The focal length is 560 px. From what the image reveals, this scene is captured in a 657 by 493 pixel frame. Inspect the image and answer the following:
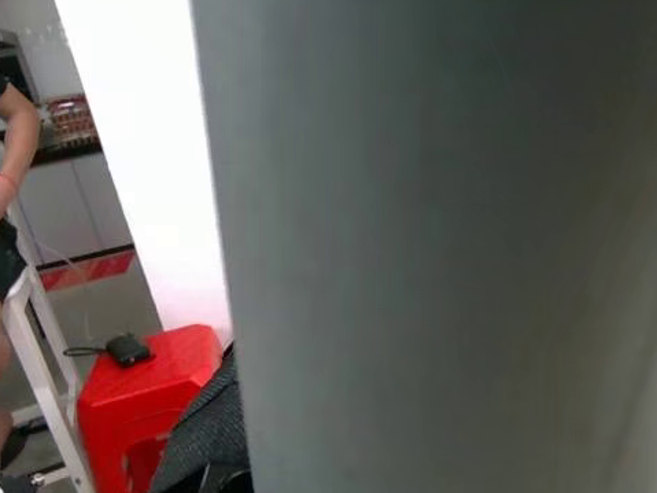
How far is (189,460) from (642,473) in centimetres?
5.1

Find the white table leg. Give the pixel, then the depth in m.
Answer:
(464,247), 0.045 m

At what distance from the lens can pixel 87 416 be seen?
3.412 feet

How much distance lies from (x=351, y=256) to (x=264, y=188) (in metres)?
0.010

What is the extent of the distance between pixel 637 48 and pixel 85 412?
114.6 centimetres

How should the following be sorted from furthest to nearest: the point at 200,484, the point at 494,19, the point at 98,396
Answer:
1. the point at 98,396
2. the point at 200,484
3. the point at 494,19

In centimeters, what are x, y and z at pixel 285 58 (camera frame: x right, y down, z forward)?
(-0.3, -1.5, 4.5)

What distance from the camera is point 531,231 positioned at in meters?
0.043

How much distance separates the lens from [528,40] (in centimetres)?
3.9

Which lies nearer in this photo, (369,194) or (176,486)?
(369,194)

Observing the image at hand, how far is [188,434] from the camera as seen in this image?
7.4 cm

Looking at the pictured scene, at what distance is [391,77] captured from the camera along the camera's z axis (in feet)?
0.137

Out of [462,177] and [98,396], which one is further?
[98,396]

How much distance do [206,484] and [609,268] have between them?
5.1 centimetres

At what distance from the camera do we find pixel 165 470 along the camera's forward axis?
7.0 cm

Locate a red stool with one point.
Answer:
(147, 390)

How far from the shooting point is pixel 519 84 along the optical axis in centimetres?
4.0

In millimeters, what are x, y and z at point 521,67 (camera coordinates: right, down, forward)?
(14, -13, 39)

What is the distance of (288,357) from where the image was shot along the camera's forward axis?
0.179 ft
